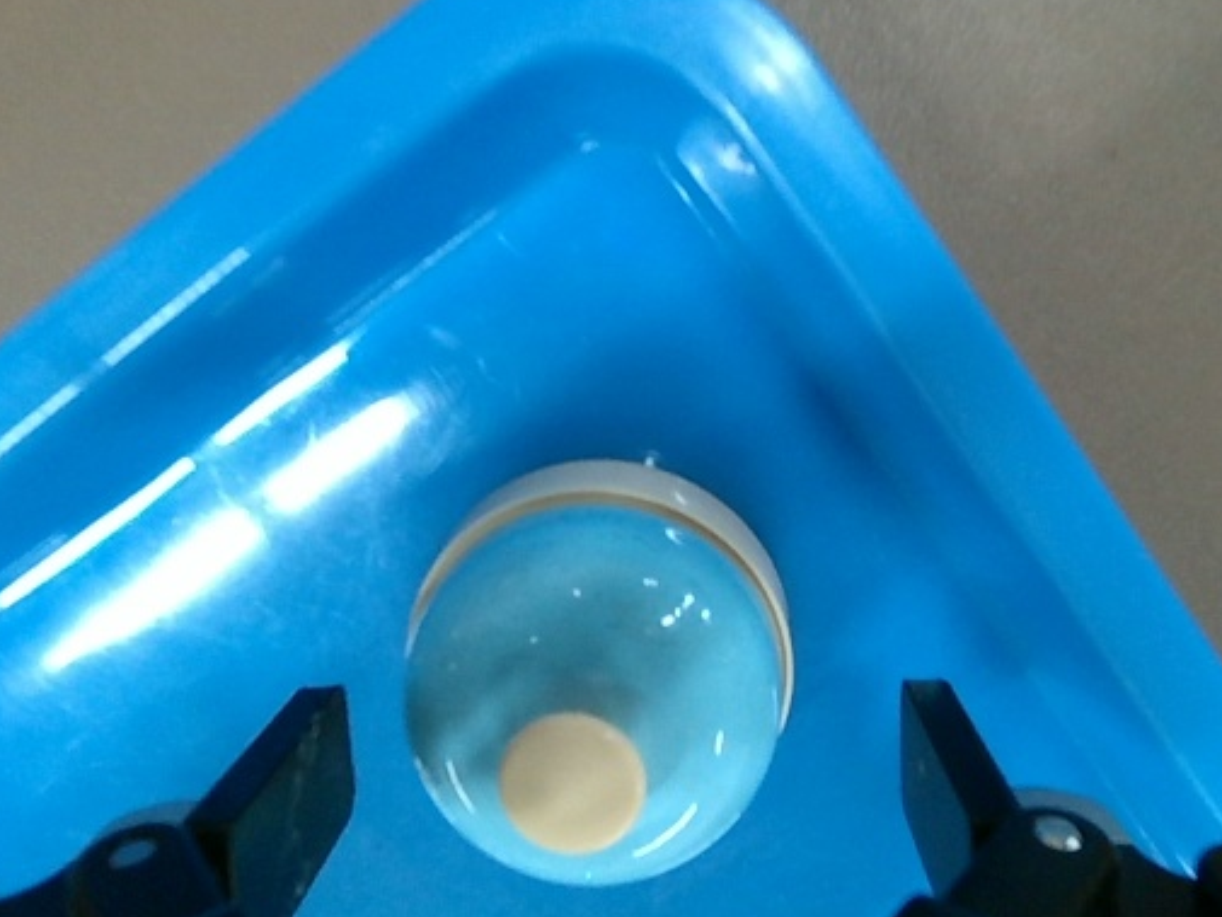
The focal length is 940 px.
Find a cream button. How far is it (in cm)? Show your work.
Position in the image: (574, 785)
Edge pixels: (499, 782), (644, 782)
Size in the image = 644 - 499 = 145 px
Real size ≈ 2.0 cm
Distance = focal length × real size / size in the image = 940 × 2.0 / 145 = 13.0 cm
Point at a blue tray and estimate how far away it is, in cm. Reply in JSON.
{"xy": [269, 407], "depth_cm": 16.0}
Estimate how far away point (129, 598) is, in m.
0.17
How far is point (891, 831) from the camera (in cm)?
17.3
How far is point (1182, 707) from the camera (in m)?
0.13
